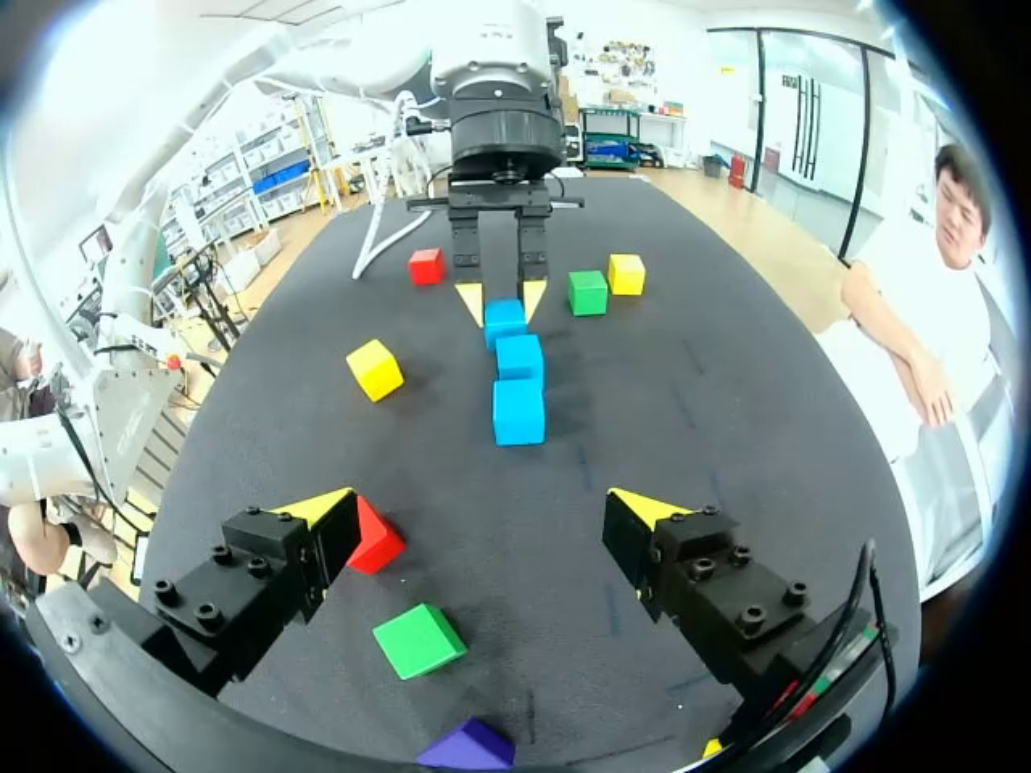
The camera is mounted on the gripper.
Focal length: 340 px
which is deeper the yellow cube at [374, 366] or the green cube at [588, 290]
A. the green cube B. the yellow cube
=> A
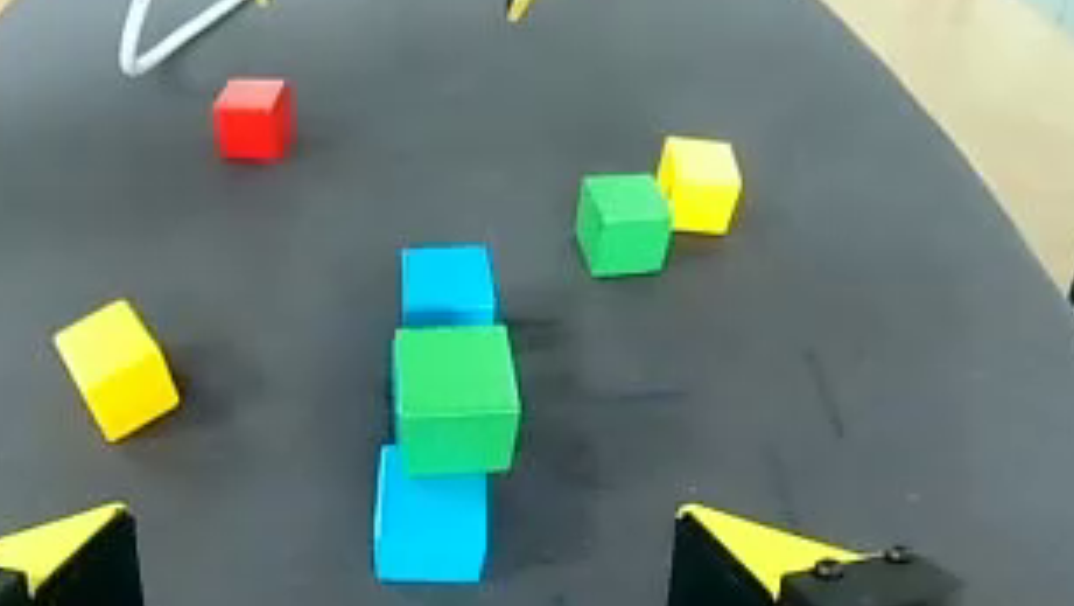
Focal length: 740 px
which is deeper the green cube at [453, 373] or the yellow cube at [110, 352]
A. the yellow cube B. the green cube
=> A
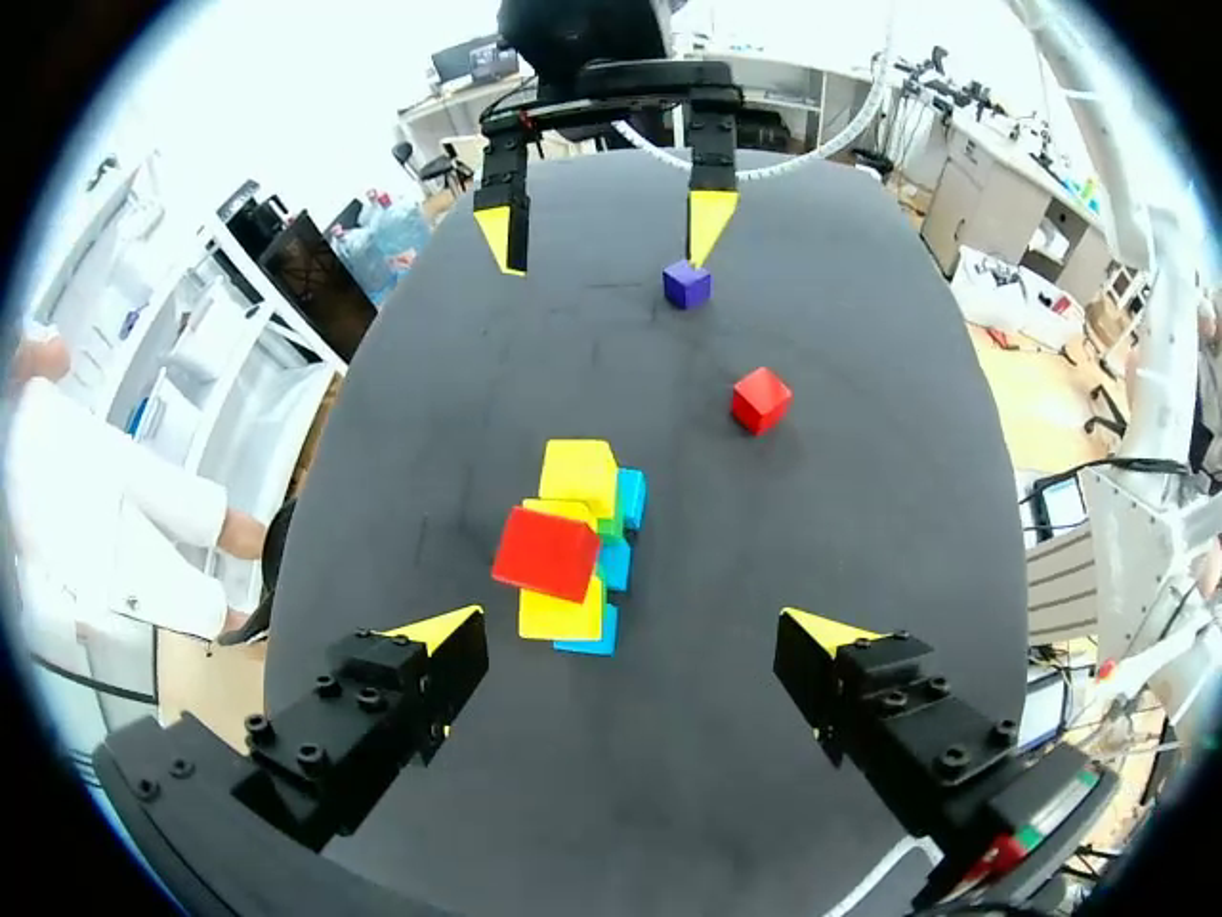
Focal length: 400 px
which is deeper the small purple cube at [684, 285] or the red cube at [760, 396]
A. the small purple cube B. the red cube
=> A
